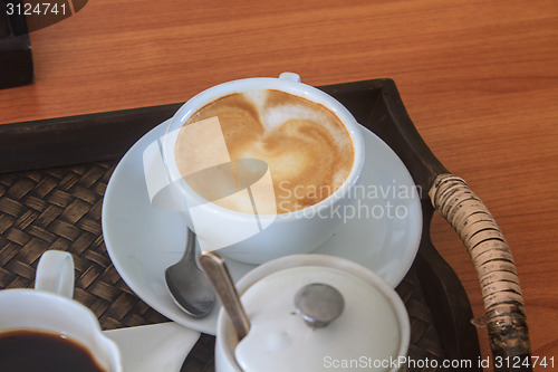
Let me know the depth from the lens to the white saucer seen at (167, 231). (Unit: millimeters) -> 483 mm.
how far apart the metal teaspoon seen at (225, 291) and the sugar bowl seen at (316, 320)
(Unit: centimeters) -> 3.9 cm.
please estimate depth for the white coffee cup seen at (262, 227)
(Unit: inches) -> 17.2 in.
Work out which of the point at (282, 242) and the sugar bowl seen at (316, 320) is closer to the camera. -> The sugar bowl seen at (316, 320).
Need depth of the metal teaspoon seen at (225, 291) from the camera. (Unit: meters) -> 0.368 m.
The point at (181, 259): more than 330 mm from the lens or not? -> Yep.
